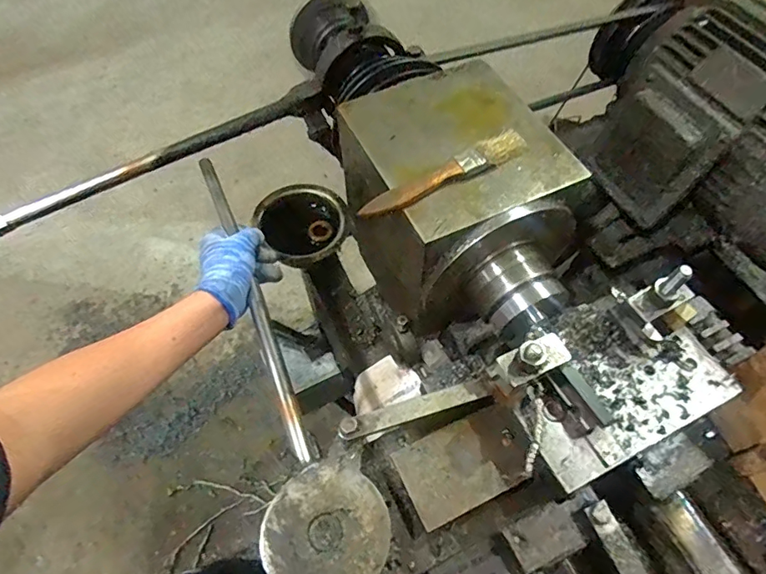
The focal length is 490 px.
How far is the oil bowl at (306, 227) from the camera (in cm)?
70.3
